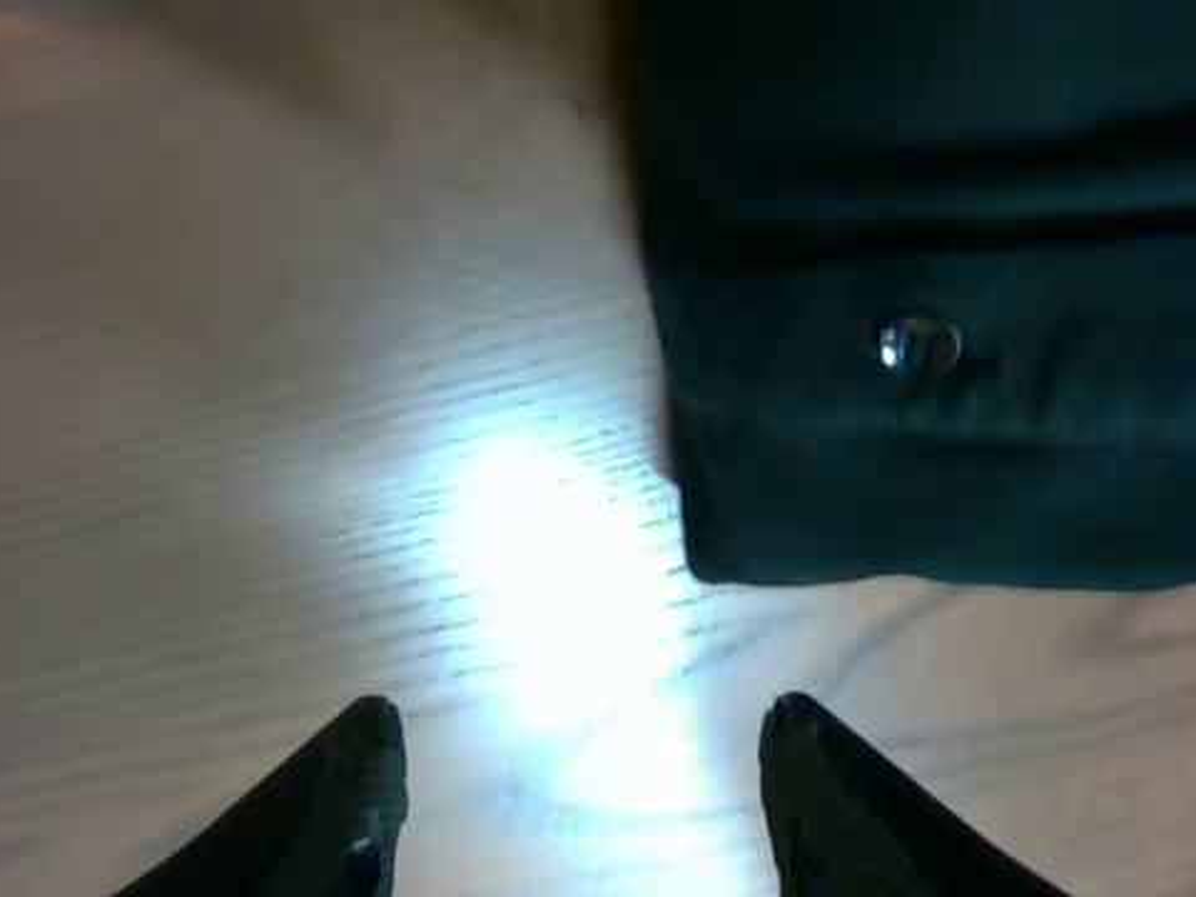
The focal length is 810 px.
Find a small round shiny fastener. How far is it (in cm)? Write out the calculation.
Pixel: (918, 340)
Opposite edges: (878, 348), (963, 348)
Apparent span = 963 − 878 = 85 px
Real span ≈ 1.8 cm
Depth = focal length × real span ÷ apparent span = 810 × 1.8 ÷ 85 = 17.2 cm
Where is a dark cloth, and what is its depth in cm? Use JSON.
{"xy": [1067, 175], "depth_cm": 16.3}
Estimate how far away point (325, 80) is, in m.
0.16
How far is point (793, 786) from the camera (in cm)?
8.4
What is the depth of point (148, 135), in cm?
15.5
